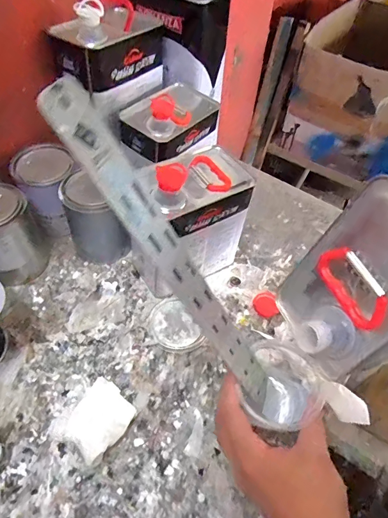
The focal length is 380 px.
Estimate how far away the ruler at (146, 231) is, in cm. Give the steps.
Endpoints: (51, 84), (268, 383)
Actual size ≈ 27.0 cm
Size in pixels = √((268 - 51)² + (383 - 84)²) = 369 px
Distance = focal length × actual size / size in pixels = 380 × 27.0 / 369 = 27.8 cm
